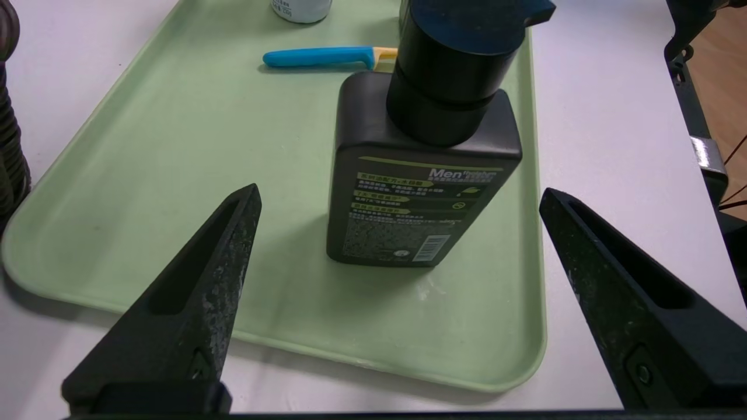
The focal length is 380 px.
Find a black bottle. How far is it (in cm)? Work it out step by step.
Pixel: (429, 144)
Opposite edges: (338, 107), (520, 148)
Span in pixels = sqrt((520 - 338)**2 + (148 - 107)**2) = 187 px
Physical span ~ 6.3 cm
Distance = focal length * physical span / span in pixels = 380 * 6.3 / 187 = 12.8 cm
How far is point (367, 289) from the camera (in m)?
0.200
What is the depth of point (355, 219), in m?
0.158
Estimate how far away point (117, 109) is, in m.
0.228
